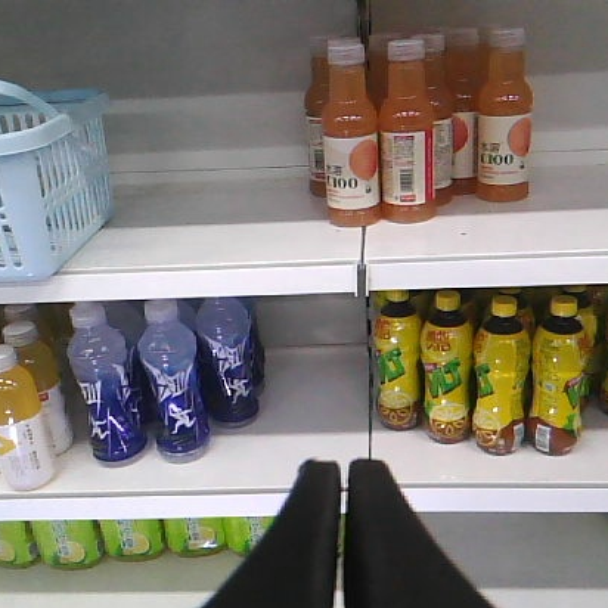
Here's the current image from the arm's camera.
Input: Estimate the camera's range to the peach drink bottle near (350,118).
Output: About 31.4 in
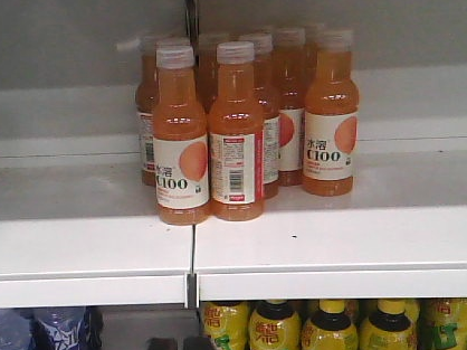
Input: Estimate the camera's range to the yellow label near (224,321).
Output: About 28.7 in
